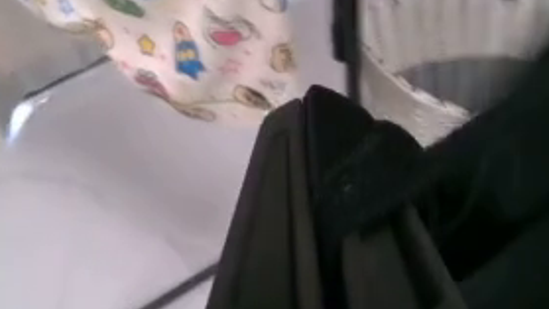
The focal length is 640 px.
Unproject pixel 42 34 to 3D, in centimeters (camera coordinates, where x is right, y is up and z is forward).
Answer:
(-53.6, 27.8, 145.8)

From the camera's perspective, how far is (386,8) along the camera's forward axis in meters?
1.009

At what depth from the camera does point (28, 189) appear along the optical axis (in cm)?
139.9

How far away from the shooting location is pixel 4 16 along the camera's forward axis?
1.375m

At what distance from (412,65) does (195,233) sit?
0.535 metres

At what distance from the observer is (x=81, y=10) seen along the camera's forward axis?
2.178 feet

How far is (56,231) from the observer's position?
4.350ft

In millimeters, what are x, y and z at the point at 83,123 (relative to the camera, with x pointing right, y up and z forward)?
(-453, 75, 1512)

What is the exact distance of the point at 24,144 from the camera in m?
1.482

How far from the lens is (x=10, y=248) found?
51.42 inches

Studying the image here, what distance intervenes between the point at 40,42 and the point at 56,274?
557mm

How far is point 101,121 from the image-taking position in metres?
1.512

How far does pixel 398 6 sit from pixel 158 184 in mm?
651

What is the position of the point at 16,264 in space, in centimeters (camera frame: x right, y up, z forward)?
(-51.8, -22.2, 128.1)

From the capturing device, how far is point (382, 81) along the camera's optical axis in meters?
0.897

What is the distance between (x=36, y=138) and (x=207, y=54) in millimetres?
1003

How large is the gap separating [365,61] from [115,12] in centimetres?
41.3
